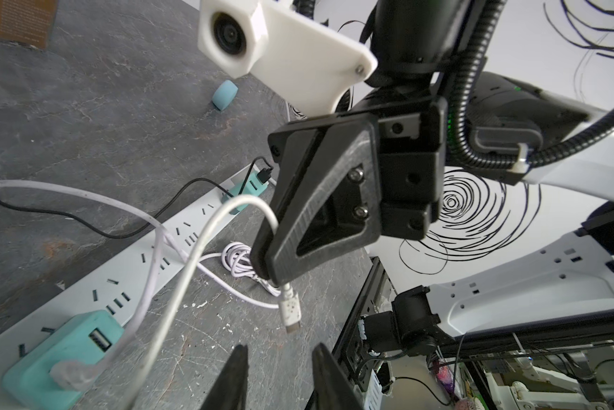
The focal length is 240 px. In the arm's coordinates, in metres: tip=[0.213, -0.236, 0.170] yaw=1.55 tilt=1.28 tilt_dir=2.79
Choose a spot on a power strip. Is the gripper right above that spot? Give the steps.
Power strip: at (133, 279)
Spot straight below the gripper: (124, 380)
Gap right in the picture ≈ -0.025 m, after correcting for the viewing angle (in raw pixels, the point is right of the landing spot)
Gap up in the picture ≈ 0.059 m
Picture right, in the arm's axes = (cos(yaw), sin(yaw)) = (cos(1.55), sin(1.55)) = (0.021, 1.000)
Picture up, in the arm's axes = (-sin(yaw), cos(yaw)) = (-1.000, 0.021)
Move = gap right × picture right + gap up × picture up = -0.025 × (0.021, 1.000) + 0.059 × (-1.000, 0.021) = (-0.060, -0.024) m
Target = tip + move = (0.213, -0.236) + (-0.060, -0.024) = (0.153, -0.260) m
Distance to move = √((-0.060)² + (-0.024)²) = 0.065 m
Lined up (within 0.02 m)? 0.065 ≥ 0.02, so no
